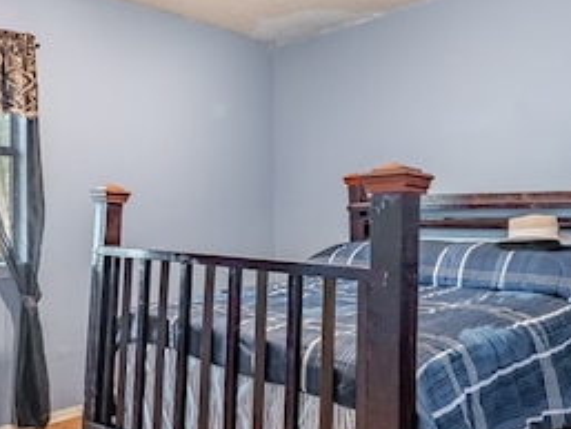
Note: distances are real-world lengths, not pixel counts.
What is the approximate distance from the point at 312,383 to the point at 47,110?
2.05m

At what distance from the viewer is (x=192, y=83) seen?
11.9ft

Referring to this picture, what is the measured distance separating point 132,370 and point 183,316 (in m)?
0.42

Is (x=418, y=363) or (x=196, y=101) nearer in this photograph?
(x=418, y=363)

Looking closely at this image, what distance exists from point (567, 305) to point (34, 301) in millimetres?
2339

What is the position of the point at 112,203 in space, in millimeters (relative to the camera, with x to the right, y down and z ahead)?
(-725, -45, 2276)

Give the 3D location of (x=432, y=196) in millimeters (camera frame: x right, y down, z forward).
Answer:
(804, -100, 3494)

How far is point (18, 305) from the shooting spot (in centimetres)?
269

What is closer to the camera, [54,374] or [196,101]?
[54,374]

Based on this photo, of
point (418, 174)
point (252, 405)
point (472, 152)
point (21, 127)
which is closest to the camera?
point (418, 174)

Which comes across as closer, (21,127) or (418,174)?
(418,174)

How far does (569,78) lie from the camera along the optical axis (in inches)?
123

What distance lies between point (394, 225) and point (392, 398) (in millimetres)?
398

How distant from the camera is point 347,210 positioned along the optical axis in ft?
12.5

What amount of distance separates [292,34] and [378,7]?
68cm

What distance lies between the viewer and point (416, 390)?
4.64ft

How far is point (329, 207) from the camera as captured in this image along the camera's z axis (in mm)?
3982

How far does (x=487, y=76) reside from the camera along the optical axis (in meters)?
3.35

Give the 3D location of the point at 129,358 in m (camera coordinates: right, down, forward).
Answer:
(-0.60, 0.55, 2.11)

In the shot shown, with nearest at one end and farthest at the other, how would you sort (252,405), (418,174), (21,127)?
(418,174) → (252,405) → (21,127)

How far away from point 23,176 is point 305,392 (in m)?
1.86

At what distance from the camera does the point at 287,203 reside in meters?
4.21

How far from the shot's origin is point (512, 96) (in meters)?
3.28
